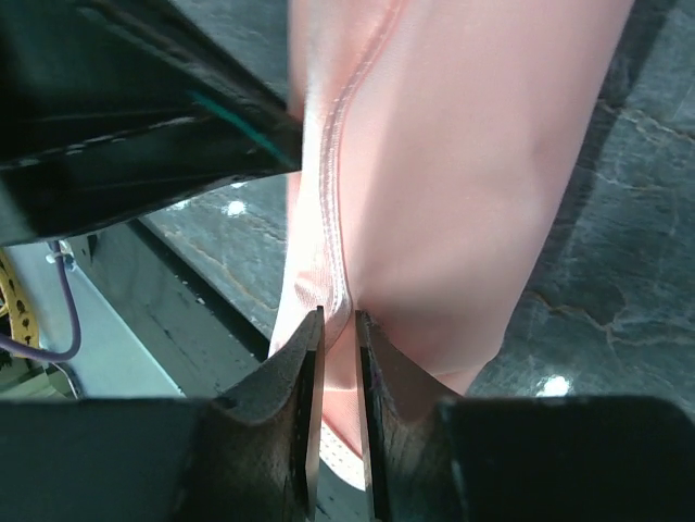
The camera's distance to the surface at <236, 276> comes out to 21.5 cm.
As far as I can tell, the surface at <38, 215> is 10.1 cm from the camera.
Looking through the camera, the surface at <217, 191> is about 19.8 cm away.
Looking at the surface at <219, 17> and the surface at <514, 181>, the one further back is the surface at <219, 17>.
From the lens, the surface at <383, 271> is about 12.9 cm away.
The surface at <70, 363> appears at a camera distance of 63.9 cm.
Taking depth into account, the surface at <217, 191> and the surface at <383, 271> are 10.5 cm apart.
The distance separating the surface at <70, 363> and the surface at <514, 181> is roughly 72.8 cm.
